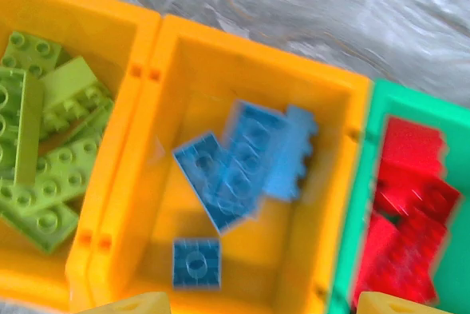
Should a planner that only sees the left half of the picture be able to grasp the orange bin at <110, 32>?
yes
If a sheet were pulled sideways across the picture so it covered the blue brick at <197, 261> before the small lime-green plastic brick at <20, 88>, which side would it come from, left or right?
right
Which direction, right or left, is a sideways-moving arm going if it passes over the small lime-green plastic brick at <20, 88> before the blue brick at <197, 261>?
right
If the camera panned right, would the orange bin at <110, 32>'s distance from the centre of the view grow?
yes
